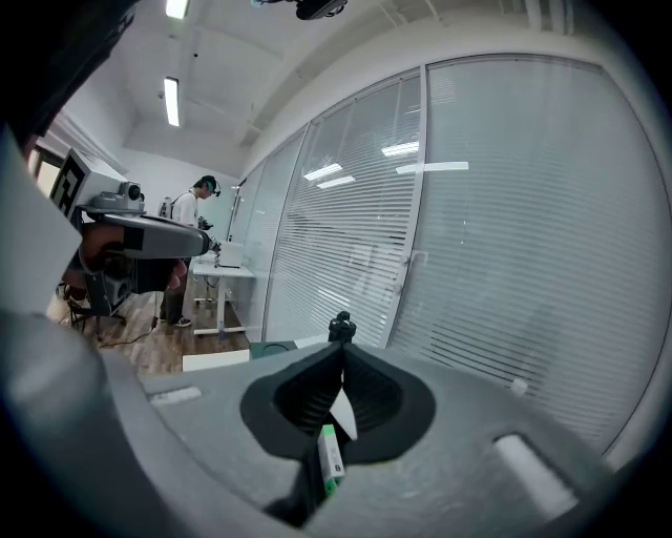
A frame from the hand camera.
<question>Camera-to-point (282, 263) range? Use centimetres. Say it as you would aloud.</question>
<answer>one hundred twenty-two centimetres</answer>
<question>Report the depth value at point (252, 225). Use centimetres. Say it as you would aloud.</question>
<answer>one hundred ninety-six centimetres</answer>
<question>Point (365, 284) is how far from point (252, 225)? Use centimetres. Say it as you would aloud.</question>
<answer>one hundred ninety-three centimetres</answer>
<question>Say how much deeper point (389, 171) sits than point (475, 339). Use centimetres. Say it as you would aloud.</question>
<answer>twenty-seven centimetres</answer>
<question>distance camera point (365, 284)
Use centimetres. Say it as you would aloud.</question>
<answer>sixty-seven centimetres</answer>
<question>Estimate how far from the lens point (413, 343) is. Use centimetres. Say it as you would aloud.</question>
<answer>fifty centimetres</answer>
